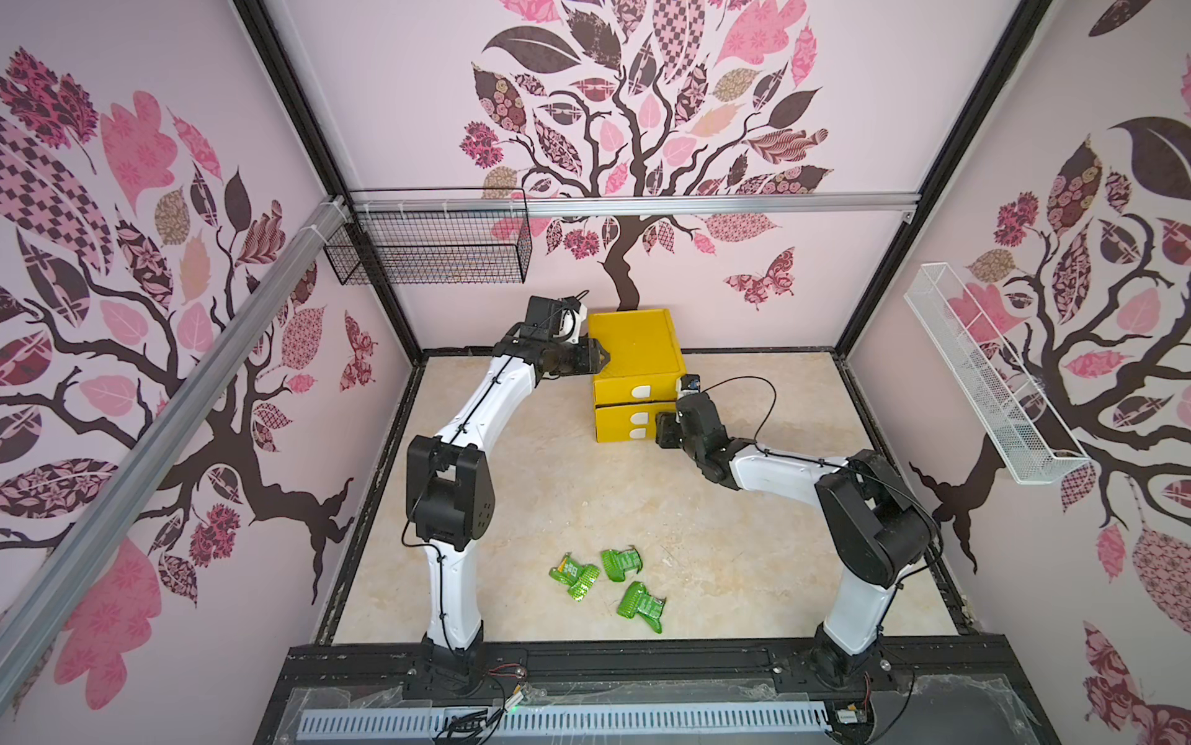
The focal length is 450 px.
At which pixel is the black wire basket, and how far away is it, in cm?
(386, 238), 106.7 cm
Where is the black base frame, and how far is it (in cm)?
(958, 690), 73.3 cm
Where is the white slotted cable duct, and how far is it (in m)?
(446, 724), 0.731 m
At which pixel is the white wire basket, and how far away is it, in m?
(1034, 441), 0.664 m
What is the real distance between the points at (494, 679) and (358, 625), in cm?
27.5
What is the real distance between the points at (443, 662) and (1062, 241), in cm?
110.1
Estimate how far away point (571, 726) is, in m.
0.710
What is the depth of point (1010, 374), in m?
0.761
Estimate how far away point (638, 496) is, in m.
0.962
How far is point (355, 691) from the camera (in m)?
0.736
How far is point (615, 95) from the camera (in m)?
0.820
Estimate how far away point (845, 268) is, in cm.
110.9
